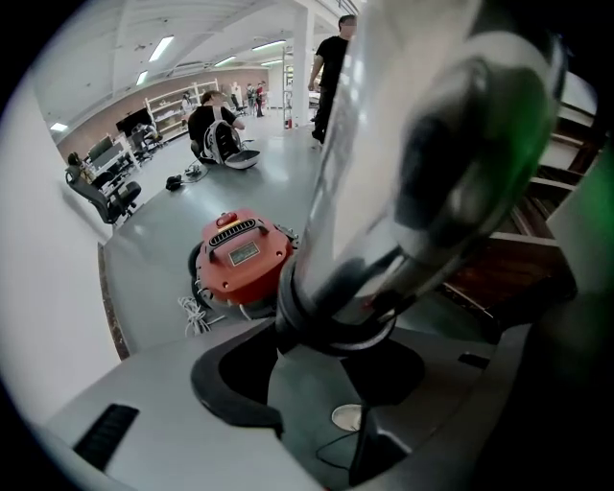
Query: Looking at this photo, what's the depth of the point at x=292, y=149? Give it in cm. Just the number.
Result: 162.6
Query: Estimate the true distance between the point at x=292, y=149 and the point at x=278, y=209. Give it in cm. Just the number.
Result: 118.8
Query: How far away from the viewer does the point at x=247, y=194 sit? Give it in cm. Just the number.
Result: 105.5
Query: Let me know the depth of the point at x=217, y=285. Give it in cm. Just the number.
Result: 25.2
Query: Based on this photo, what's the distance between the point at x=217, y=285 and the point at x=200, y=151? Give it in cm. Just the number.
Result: 179.0
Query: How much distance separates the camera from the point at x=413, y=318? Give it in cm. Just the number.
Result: 61.0
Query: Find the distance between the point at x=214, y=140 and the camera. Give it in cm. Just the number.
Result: 105.1
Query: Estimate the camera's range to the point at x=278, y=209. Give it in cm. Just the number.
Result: 96.1
